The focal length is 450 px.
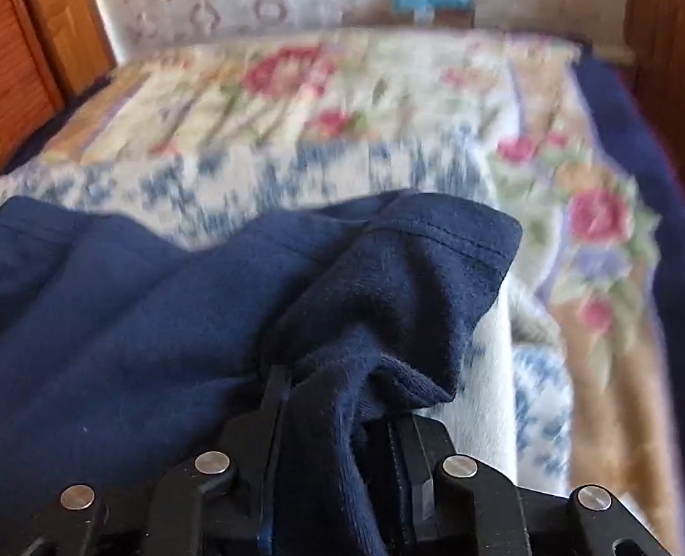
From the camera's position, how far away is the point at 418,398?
0.319ft

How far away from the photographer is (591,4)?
4.520ft

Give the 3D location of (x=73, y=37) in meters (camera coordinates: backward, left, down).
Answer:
(-1.604, 1.260, -1.124)

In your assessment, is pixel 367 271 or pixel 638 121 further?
pixel 638 121

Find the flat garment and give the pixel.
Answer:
(112,333)

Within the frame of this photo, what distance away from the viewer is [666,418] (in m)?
0.35

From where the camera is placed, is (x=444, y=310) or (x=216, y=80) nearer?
(x=444, y=310)

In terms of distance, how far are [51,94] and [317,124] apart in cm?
92.9

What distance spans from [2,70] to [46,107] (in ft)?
0.70

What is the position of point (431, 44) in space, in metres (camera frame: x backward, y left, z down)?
(-1.045, -0.235, -0.608)

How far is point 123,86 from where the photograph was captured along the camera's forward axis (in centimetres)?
107.2

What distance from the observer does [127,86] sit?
3.487ft

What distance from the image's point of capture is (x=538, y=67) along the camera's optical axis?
3.021 ft

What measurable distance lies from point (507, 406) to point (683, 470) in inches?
13.45

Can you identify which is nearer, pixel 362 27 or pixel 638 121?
pixel 638 121

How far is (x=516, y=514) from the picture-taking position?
0.206ft

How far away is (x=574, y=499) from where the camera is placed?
65 mm

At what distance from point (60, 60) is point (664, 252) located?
157.0 centimetres
